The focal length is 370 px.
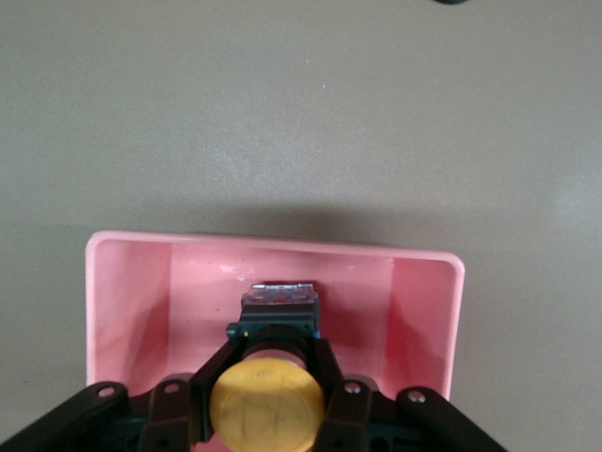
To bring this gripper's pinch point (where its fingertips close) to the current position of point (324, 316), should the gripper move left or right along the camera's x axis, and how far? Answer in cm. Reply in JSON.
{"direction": "right", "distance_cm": 2.3}

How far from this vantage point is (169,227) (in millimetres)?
206

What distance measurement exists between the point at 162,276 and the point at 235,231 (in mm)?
46

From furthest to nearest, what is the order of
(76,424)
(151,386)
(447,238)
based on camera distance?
(447,238)
(151,386)
(76,424)

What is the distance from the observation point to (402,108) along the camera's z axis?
0.666 feet

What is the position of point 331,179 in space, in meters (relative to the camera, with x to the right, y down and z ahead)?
(0.016, -0.027, 0.205)

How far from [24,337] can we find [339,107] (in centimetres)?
22.4

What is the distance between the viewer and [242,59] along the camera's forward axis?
199 millimetres

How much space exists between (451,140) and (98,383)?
20.0cm

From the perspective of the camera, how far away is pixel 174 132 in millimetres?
201

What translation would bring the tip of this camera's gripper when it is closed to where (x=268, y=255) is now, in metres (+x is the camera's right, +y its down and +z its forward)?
(-0.009, -0.044, 0.042)

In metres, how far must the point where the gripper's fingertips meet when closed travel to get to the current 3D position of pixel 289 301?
0.027

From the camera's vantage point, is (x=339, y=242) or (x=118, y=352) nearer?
(x=118, y=352)

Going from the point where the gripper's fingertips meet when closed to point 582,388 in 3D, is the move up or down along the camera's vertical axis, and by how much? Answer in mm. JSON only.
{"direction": "down", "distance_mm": 39}

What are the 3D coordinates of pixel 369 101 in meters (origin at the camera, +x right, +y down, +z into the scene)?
(0.037, -0.070, 0.202)

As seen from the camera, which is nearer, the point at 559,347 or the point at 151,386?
the point at 151,386

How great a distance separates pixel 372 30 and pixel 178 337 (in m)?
0.204

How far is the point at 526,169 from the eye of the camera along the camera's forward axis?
0.208 meters

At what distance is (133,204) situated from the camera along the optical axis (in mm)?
204

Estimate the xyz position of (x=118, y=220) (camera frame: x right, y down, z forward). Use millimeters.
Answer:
(-104, -4, 205)

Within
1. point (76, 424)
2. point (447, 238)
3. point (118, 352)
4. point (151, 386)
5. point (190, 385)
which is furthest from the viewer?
point (447, 238)

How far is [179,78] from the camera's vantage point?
19.9 cm

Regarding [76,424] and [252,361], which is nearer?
[76,424]

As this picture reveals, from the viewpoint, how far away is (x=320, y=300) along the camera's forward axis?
0.210m

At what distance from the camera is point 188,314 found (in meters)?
0.208

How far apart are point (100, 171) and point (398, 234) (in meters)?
0.172

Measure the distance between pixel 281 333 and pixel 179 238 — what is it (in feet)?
0.182
